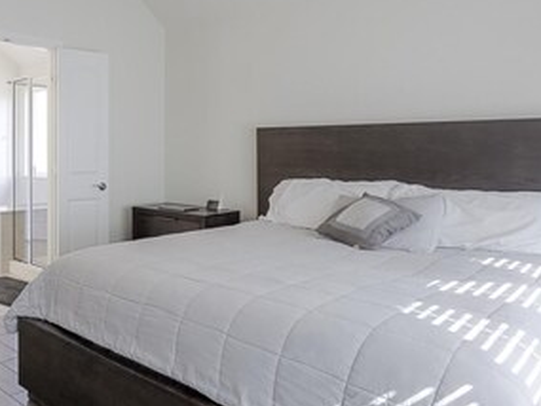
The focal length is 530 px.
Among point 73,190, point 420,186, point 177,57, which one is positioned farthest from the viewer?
point 177,57

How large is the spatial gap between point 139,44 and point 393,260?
124 inches

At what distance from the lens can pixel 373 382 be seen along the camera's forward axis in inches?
60.0

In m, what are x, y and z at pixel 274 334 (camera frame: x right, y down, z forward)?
(-0.01, 0.39, 1.69)

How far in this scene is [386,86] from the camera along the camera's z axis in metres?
3.78

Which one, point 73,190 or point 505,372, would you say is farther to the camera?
point 73,190

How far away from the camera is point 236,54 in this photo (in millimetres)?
4428

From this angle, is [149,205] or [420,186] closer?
[420,186]

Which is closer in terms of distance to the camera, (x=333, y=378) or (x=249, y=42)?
(x=333, y=378)

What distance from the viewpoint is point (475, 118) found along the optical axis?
3.47 m

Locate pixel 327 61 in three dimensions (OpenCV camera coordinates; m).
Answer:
(0.38, -1.05, 3.99)

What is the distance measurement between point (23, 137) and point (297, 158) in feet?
9.59

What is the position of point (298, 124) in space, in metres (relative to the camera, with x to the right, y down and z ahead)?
(0.18, -0.61, 4.16)

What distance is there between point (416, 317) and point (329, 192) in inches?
75.7

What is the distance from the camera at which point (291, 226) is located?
3.57 meters

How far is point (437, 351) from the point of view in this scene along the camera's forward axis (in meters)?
1.54

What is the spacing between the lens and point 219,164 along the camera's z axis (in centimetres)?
463

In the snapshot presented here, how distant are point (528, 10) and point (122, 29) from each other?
2.98 m

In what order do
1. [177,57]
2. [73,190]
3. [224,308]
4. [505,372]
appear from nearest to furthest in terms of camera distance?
[505,372]
[224,308]
[73,190]
[177,57]

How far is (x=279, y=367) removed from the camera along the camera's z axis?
5.41ft

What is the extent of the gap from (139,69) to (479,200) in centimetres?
297

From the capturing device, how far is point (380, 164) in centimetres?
373

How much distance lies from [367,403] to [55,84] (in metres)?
3.38
